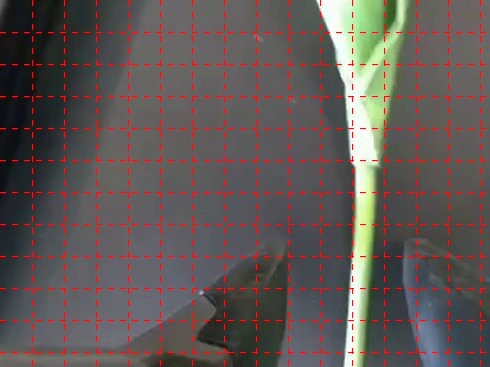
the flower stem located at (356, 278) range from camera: 11 cm.
